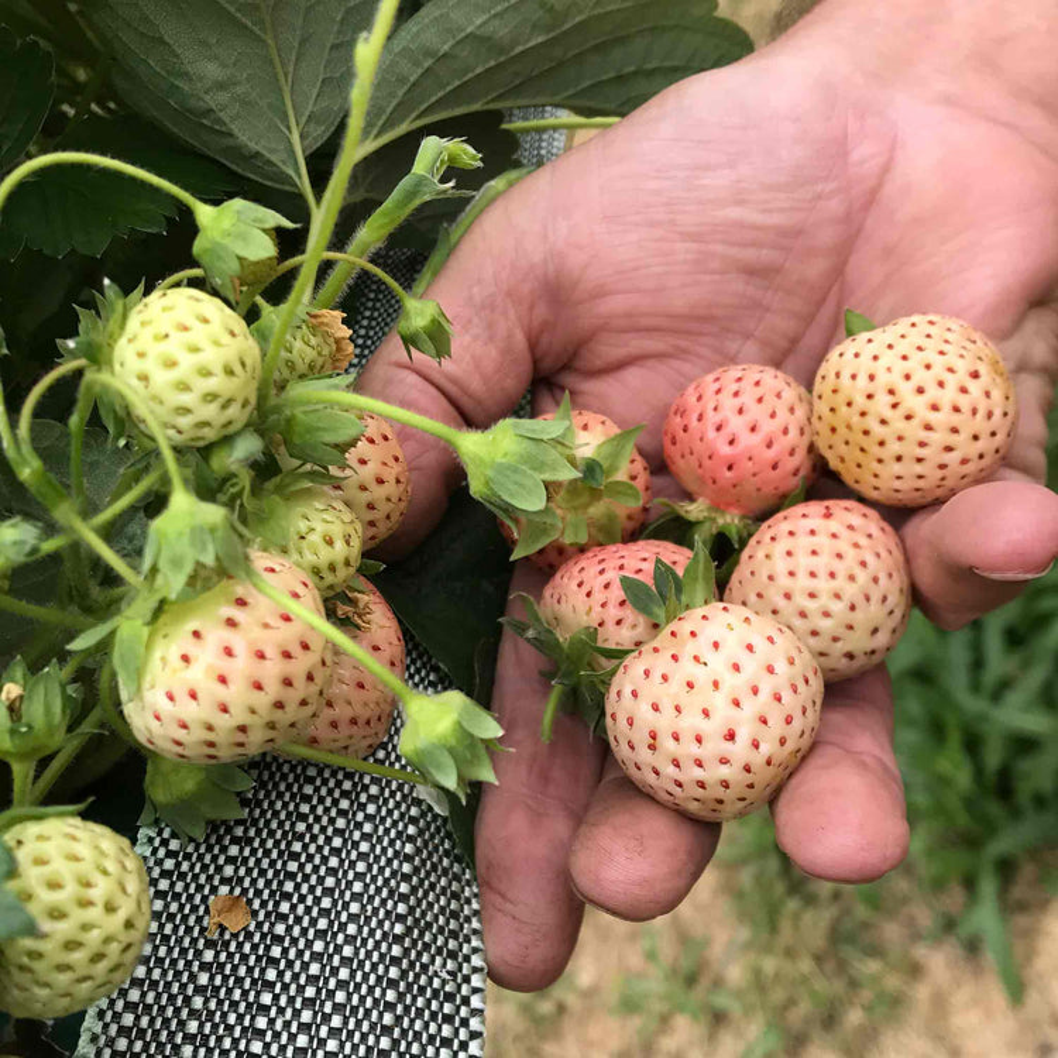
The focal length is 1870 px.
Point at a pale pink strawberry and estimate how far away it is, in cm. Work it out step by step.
Pixel: (715, 710)
Edge pixels: (636, 783), (794, 636)
Span in the image = √((794 − 636)² + (783 − 636)²) = 216 px
True span ≈ 3.5 cm
Depth = focal length × true span ÷ span in the image = 1870 × 3.5 ÷ 216 = 30.3 cm
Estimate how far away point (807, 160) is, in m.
0.408
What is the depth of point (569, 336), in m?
0.395
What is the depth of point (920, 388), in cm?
33.7
